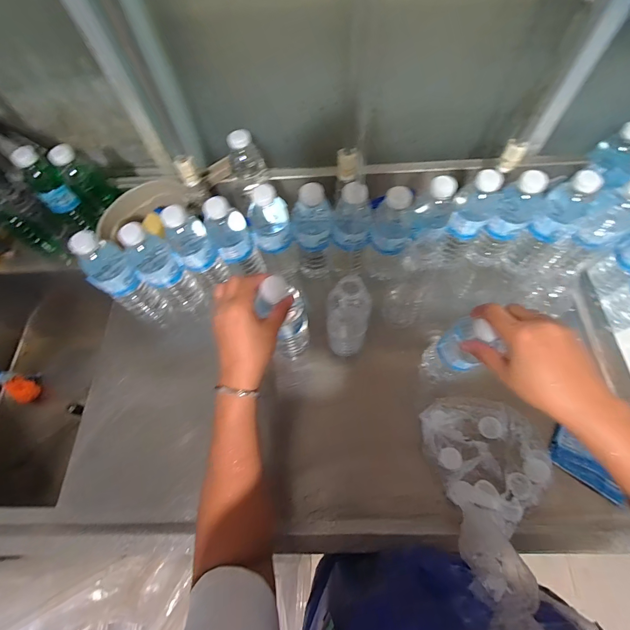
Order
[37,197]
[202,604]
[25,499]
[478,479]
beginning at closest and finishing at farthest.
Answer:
1. [202,604]
2. [478,479]
3. [37,197]
4. [25,499]

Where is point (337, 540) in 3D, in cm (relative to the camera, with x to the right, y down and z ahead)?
(3.2, 31.6, 47.1)

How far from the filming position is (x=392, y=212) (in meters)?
0.478

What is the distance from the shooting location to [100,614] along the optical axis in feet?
1.748

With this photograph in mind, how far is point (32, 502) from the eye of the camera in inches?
34.04

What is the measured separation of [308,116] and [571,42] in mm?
422

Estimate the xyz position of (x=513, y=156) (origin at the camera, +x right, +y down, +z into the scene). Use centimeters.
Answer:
(29.7, -23.8, 50.2)

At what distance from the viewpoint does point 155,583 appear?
59.0cm

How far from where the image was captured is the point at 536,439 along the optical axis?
0.508 metres

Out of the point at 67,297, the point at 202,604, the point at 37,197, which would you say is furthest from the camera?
the point at 67,297

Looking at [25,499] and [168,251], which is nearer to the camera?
[168,251]

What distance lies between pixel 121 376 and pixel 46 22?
1.893 feet

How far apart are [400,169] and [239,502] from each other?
59.2 cm

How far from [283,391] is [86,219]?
1.718 ft

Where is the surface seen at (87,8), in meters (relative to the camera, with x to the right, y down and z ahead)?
(-0.326, -0.439, 0.480)

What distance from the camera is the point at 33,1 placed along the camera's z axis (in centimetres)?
50.3

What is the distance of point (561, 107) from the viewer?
55.7cm

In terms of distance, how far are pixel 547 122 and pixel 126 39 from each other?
706mm

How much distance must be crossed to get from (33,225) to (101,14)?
15.19 inches

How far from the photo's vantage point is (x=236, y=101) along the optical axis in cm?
62.2

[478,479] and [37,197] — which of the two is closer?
[478,479]

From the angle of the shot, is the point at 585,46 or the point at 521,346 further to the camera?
the point at 585,46

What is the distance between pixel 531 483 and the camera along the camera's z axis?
479 millimetres
